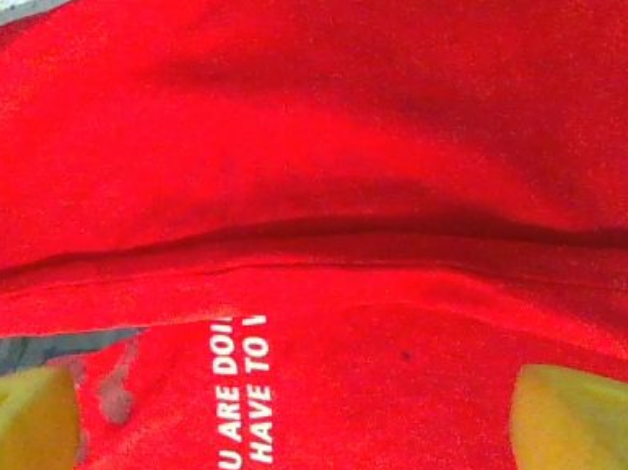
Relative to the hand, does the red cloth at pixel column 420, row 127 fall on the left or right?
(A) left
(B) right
B
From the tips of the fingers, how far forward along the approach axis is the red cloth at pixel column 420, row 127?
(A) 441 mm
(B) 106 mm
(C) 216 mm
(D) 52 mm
B
